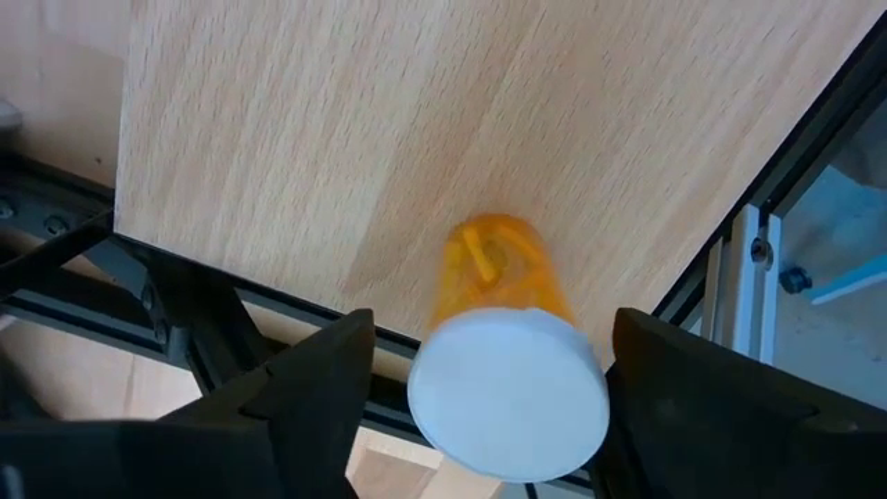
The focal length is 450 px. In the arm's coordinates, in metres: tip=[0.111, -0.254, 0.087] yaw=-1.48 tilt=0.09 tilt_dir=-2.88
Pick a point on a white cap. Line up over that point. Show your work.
White cap: pixel (506, 381)
Going straight down, the gripper lands at: (489, 331)
Offset right in the picture ≈ 0.002 m
Offset up in the picture ≈ -0.002 m
Picture right, in the arm's axes = (cos(yaw), sin(yaw)) = (cos(-1.48), sin(-1.48)) = (0.091, -0.996)
Picture up, in the arm's axes = (-sin(yaw), cos(yaw)) = (0.996, 0.091)
Move = offset right × picture right + offset up × picture up = 0.002 × (0.091, -0.996) + (-0.002) × (0.996, 0.091) = (-0.002, -0.002) m
New position = tip + move = (0.111, -0.254) + (-0.002, -0.002) = (0.109, -0.256) m
Length of the move = √((-0.002)² + (-0.002)²) = 0.003 m
Lined up before moving (within 0.02 m)? 0.003 < 0.02, so yes
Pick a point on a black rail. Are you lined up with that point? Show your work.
Black rail: pixel (209, 297)
Going straight down, the gripper lands at: (489, 331)
Offset right in the picture ≈ -0.101 m
Offset up in the picture ≈ -0.024 m, after correcting for the viewing angle (in raw pixels, the point is above the landing spot)
Picture right, in the arm's axes = (cos(yaw), sin(yaw)) = (cos(-1.48), sin(-1.48)) = (0.091, -0.996)
Picture up, in the arm's axes = (-sin(yaw), cos(yaw)) = (0.996, 0.091)
Move = offset right × picture right + offset up × picture up = -0.101 × (0.091, -0.996) + (-0.024) × (0.996, 0.091) = (-0.033, 0.098) m
New position = tip + move = (0.111, -0.254) + (-0.033, 0.098) = (0.078, -0.156) m
Length of the move = √((-0.033)² + 0.098²) = 0.103 m
Lined up (within 0.02 m)? 0.103 ≥ 0.02, so no
